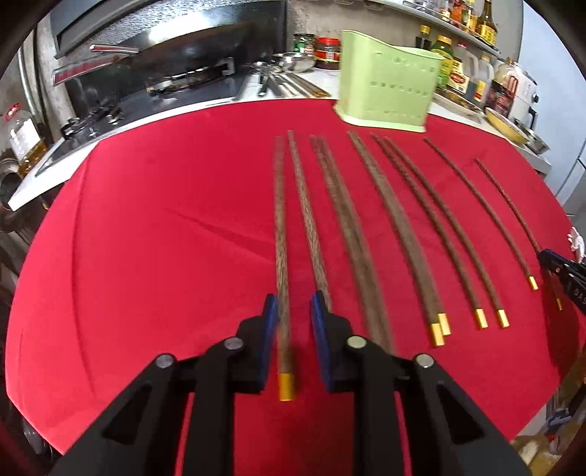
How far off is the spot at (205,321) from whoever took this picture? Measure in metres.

Somewhere near 0.126 metres.

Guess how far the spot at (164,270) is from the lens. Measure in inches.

Looks like 5.7 inches.

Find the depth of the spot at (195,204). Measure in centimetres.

Its depth is about 18.2 centimetres.

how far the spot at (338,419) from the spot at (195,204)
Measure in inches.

It's about 7.6 inches.

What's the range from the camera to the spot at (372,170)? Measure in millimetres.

Depth: 203 millimetres.

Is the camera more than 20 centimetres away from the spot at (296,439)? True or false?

False

